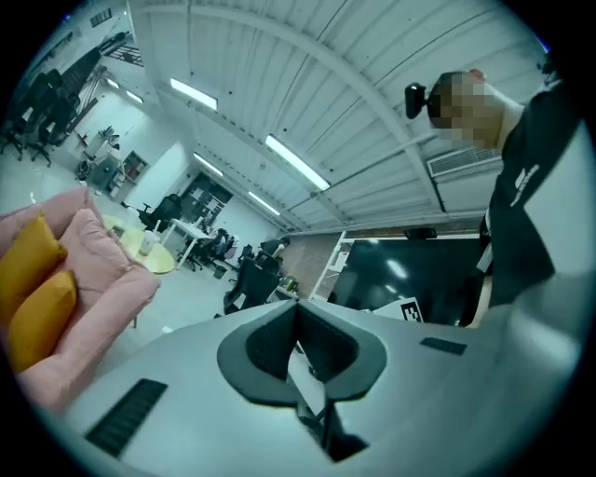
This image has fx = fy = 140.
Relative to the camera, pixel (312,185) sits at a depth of 276 cm.
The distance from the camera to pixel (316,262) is 324 cm.
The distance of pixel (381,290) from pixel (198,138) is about 523 cm.
